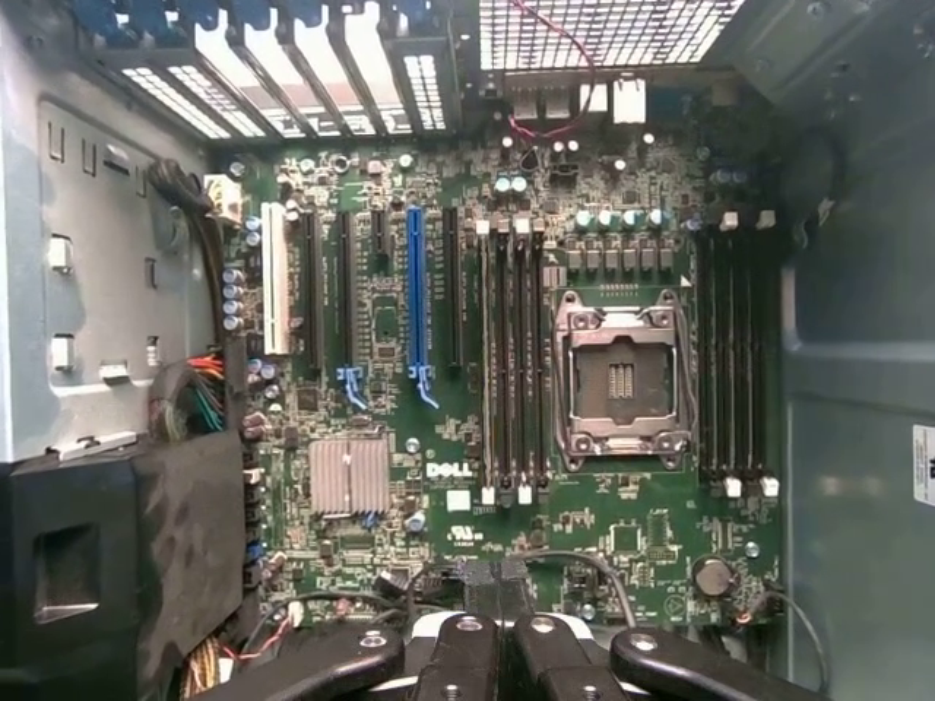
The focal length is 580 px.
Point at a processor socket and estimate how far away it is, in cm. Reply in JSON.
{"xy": [618, 405], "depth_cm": 33.5}
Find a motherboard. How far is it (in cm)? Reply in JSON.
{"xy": [512, 342], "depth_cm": 33.7}
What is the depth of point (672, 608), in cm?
33.8
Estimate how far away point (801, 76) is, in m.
0.257
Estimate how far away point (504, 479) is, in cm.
33.4
